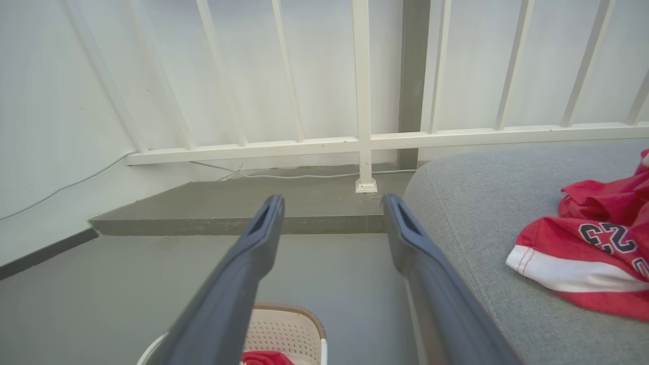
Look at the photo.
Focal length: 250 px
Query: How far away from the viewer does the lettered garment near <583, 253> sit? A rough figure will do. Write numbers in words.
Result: Two hundred nine millimetres.
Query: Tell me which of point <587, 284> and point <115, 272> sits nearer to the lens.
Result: Point <587, 284>.
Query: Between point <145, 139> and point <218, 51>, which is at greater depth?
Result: Point <145, 139>.
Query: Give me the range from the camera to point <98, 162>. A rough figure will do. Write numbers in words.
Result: Eight hundred twenty-three millimetres.
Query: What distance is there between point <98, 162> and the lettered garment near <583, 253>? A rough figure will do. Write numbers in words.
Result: One thousand one hundred eighty-five millimetres.
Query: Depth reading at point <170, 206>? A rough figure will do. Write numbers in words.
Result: Nine hundred one millimetres.
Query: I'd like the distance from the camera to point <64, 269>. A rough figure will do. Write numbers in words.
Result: Seven hundred eighty-two millimetres.
